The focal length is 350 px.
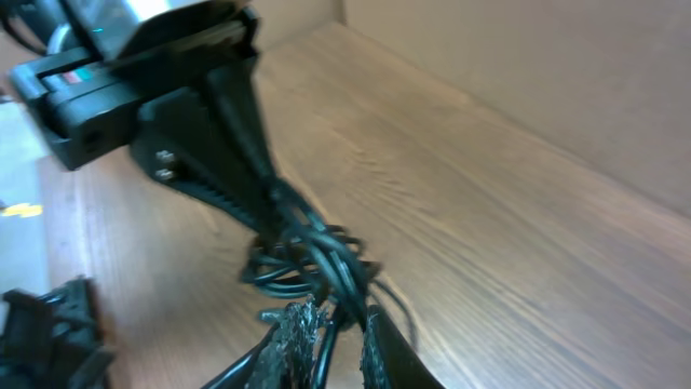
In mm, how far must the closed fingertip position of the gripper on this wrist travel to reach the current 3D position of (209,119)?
97

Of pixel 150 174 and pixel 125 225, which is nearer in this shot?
pixel 150 174

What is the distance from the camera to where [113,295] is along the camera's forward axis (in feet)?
1.716

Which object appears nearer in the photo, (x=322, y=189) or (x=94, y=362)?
(x=94, y=362)

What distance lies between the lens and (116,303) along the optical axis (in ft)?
1.688

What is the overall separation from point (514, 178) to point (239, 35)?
1.697 feet

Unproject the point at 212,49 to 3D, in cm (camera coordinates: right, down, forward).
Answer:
(-5.4, -5.9, 14.3)

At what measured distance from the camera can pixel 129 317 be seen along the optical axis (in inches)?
19.59

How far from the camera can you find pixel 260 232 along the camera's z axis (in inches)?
6.47

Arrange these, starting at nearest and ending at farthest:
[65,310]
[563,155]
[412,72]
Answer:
[65,310], [563,155], [412,72]

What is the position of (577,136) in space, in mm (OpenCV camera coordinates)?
(376, -90, 557)

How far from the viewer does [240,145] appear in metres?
0.150

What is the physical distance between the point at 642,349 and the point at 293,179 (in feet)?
1.713

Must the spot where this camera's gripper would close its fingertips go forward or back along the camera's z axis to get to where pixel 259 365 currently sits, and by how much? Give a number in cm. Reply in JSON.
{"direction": "back", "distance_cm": 3.3}

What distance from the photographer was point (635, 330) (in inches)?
15.80

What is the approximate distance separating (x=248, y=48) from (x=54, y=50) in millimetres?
76

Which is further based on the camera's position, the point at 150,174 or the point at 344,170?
the point at 344,170

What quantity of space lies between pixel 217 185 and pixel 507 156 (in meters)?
0.556

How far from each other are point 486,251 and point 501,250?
0.021 meters

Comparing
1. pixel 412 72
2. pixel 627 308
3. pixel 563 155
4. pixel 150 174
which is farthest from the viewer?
pixel 412 72

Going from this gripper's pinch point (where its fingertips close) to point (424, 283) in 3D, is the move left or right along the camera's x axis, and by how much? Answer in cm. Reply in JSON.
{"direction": "right", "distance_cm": 11.1}

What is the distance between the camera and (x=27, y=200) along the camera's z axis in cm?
68.4

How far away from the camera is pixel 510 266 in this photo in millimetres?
469

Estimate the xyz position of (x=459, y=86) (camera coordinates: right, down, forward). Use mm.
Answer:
(241, -218, 718)

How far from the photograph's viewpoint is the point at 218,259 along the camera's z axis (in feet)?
1.761

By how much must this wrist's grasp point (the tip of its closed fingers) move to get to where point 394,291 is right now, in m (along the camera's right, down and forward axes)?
(0.070, 0.097, 0.374)

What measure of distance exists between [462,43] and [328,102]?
285mm
